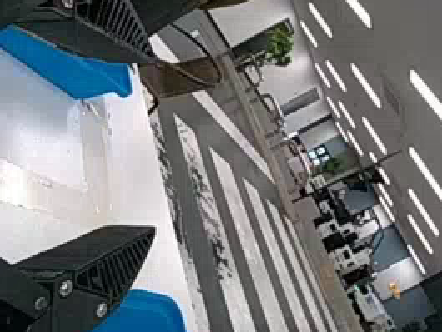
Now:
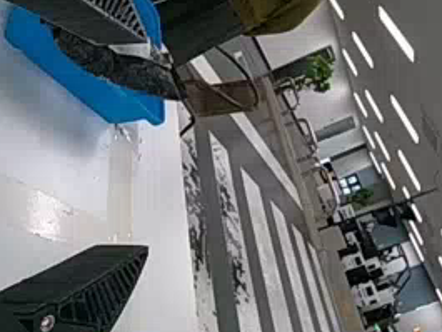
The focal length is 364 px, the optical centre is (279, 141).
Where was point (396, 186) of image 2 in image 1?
[363, 152]
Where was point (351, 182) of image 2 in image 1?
[319, 153]
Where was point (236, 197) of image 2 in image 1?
[208, 177]
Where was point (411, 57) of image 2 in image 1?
[367, 24]
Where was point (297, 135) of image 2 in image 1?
[263, 112]
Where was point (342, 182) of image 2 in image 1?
[311, 154]
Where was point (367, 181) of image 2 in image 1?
[335, 150]
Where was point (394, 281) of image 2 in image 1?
[368, 242]
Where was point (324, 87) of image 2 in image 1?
[285, 61]
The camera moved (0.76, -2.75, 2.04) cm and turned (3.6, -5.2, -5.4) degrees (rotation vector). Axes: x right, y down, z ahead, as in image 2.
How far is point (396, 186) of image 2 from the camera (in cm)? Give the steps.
Match in image 1: (363, 152)
Lens distortion: small
Without the rotation = (363, 152) rotated by (-3.6, 5.2, 5.4) degrees = (397, 185)
Disparity in x = 397 − 396 = 1 px, too small to triangulate
Depth ≈ 784.3 cm
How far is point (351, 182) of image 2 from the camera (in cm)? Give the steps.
Match in image 1: (319, 153)
Lens distortion: small
Without the rotation = (319, 153) rotated by (-3.6, 5.2, 5.4) degrees = (351, 182)
Disparity in x = 351 − 351 = 0 px, too small to triangulate
Depth ≈ 820.9 cm
